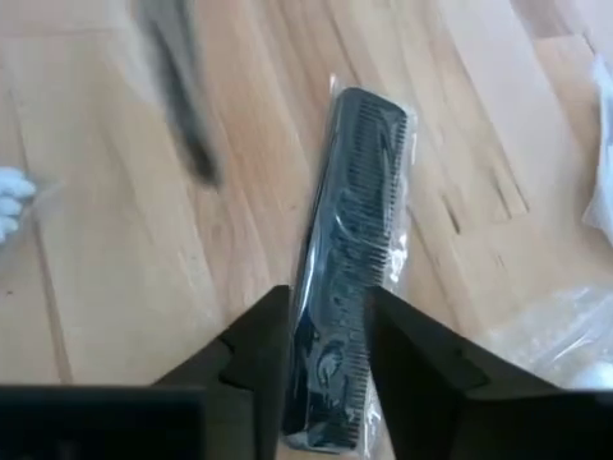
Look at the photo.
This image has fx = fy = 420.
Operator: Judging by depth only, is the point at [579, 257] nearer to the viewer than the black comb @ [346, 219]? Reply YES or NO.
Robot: NO
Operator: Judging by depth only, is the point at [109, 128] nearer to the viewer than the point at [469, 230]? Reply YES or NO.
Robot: YES
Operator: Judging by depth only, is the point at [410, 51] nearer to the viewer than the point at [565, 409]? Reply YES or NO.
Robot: NO
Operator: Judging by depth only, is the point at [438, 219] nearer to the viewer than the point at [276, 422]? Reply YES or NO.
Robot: NO
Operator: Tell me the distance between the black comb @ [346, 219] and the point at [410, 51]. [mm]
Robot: 85
